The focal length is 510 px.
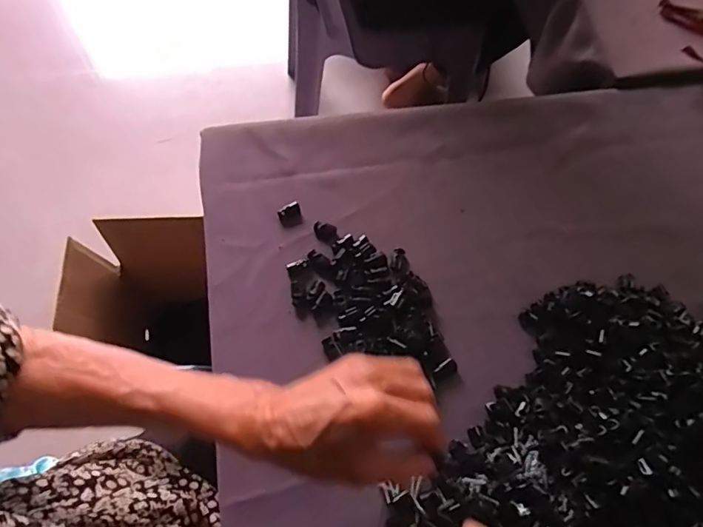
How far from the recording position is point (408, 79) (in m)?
1.062

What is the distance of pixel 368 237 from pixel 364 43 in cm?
54.5

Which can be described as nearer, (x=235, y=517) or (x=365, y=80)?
(x=235, y=517)

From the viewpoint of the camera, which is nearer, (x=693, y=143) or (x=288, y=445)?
(x=288, y=445)

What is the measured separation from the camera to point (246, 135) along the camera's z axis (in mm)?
504

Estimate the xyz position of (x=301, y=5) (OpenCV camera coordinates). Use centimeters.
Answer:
(-8.5, -43.9, 87.2)

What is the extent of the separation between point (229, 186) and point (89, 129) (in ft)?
2.793

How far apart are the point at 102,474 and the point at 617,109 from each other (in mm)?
591

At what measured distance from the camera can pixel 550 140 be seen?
522 mm

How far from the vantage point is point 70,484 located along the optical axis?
0.371 metres

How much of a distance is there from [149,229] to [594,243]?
56.6cm

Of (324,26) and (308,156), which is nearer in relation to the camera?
(308,156)

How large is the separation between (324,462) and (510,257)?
0.853ft

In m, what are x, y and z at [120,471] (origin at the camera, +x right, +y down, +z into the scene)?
(-0.178, 0.161, 0.397)

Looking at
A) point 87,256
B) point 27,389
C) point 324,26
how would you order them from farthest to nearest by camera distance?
1. point 324,26
2. point 87,256
3. point 27,389

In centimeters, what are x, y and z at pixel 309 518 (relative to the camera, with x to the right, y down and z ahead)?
(-3.1, 19.0, 38.2)

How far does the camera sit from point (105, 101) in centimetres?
112.5

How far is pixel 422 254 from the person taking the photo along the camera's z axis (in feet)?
1.529

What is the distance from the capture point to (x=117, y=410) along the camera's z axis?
1.005ft

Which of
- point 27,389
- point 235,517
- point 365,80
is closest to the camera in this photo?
point 27,389

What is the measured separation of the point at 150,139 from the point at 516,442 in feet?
3.365

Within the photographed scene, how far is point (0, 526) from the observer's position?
0.819 ft

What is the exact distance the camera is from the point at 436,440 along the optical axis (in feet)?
1.040
